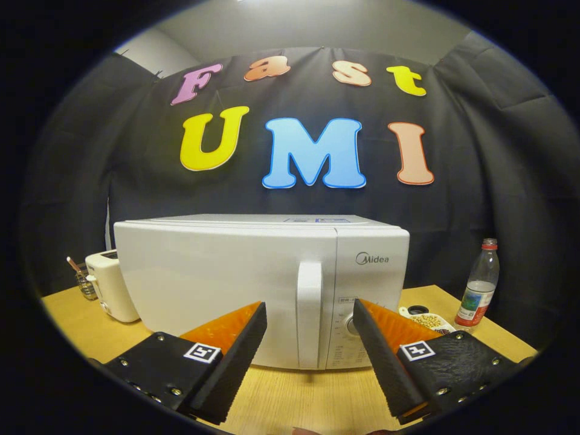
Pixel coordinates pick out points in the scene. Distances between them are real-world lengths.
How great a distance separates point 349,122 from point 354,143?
0.338 ft

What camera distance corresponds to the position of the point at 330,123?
631 millimetres

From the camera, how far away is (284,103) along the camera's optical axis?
2.167ft

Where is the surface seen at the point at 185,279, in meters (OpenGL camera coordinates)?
(-0.117, -0.076, -0.187)

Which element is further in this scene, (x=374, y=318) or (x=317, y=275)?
(x=317, y=275)

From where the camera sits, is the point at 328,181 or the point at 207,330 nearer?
the point at 207,330

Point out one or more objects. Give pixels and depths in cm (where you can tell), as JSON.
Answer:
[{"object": "white toaster", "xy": [111, 287]}, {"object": "white microwave", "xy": [220, 284], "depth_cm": 18.1}, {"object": "wooden table", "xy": [293, 399]}, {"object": "red cap", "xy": [489, 246]}]

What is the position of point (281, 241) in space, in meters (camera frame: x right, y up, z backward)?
(-0.007, -0.023, -0.170)

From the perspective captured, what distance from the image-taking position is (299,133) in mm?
642

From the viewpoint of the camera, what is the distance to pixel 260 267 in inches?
6.84

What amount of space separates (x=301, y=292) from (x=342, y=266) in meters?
0.04

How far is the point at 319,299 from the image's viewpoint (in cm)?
14.7

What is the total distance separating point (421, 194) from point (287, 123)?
0.56m

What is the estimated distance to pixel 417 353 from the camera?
0.05m

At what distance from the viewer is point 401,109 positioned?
0.61m

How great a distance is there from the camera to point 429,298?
0.37 m

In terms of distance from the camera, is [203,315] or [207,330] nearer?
[207,330]

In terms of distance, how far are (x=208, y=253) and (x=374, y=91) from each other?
2.988 ft
